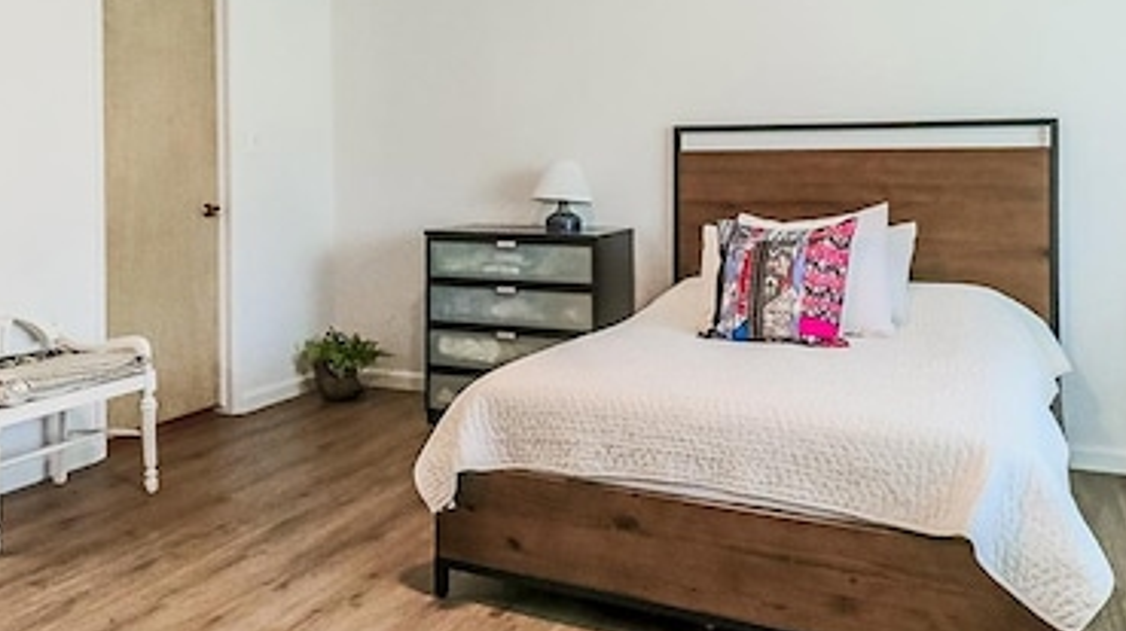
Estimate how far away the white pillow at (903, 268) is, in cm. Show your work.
Edges: (905, 222), (894, 328)
Actual size ≈ 39.0 cm
Size in the image = √((905 - 894)² + (328 - 222)²) = 107 px
Focal length ≈ 980 px
Depth = focal length · actual size / size in the image = 980 · 39.0 / 107 = 357.2 cm
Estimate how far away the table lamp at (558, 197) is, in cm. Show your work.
Edges: (563, 159), (563, 235)
Actual size ≈ 34.2 cm
Size in the image = 235 - 159 = 76 px
Depth = focal length · actual size / size in the image = 980 · 34.2 / 76 = 441.0 cm
